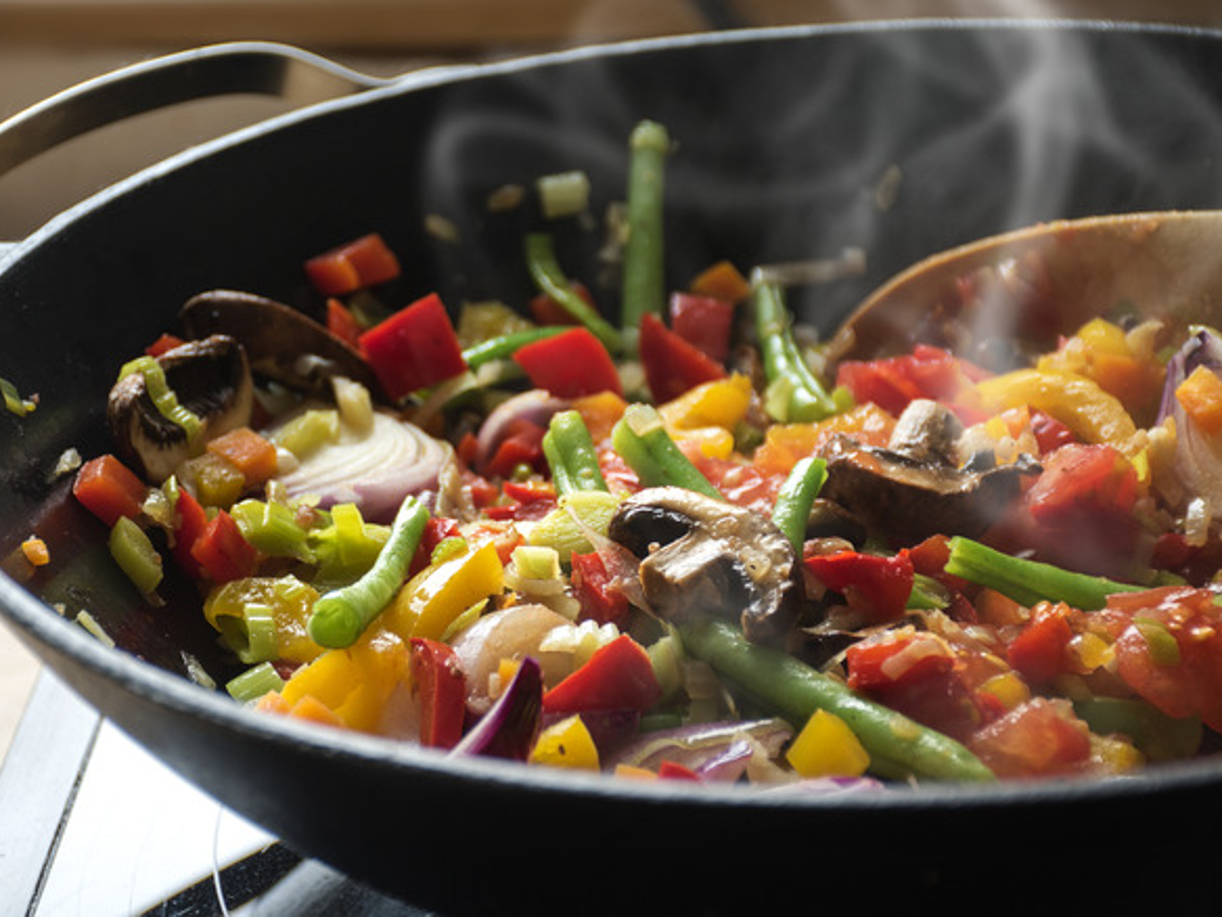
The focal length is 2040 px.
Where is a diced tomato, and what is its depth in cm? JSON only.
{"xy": [1187, 656], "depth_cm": 37.2}
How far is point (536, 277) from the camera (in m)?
0.519
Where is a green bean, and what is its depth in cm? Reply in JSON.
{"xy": [831, 696], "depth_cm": 36.7}
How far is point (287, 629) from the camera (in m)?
0.410
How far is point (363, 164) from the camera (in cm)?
49.0
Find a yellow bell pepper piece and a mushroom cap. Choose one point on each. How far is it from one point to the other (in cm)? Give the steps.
Yellow bell pepper piece: at (1061, 403), depth ≈ 45.0 cm
Mushroom cap: at (277, 340), depth ≈ 46.1 cm
Difference in the image plane ≈ 17.5 cm
Depth difference = 46.1 - 45.0 = 1.1 cm
Distance = sqrt(difference in the image plane^2 + depth difference^2) = sqrt(17.5^2 + 1.1^2) = 17.5 cm
